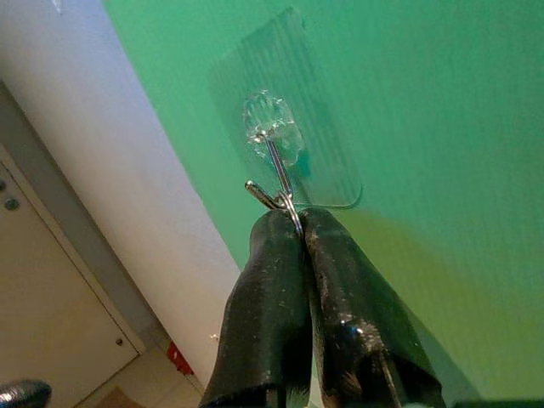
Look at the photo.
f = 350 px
[request] Is the spot at (399,216) nearer to the camera than the spot at (241,167), or the other way round?
[reply] spot at (399,216)
[request] What is the Euclidean distance between the spot at (206,144) and the spot at (399,216) in inches? Leave out the unit.
[reply] 3.7
[request] Relative to the camera, is the spot at (206,144) nearer than the spot at (248,117)?
[reply] no
[request] How far away does the spot at (444,139) sit from the point where this was shot in inches? Leave out the unit.
[reply] 3.1
[request] Tell me how far it is between the spot at (361,114) and the spot at (444,139). I need it in inches. Leave out the unit.
[reply] 0.8
[request] does the spot at (397,233) sit further than 1.7 in away from the lens
[reply] yes
[request] If I drew a straight line from the spot at (248,117) to the spot at (397,233), how long would it be in inches? Leave out the unit.
[reply] 2.4
[request] What's the z-distance of the spot at (361,114) from the camera in inches? Leave out the unit.
[reply] 3.5
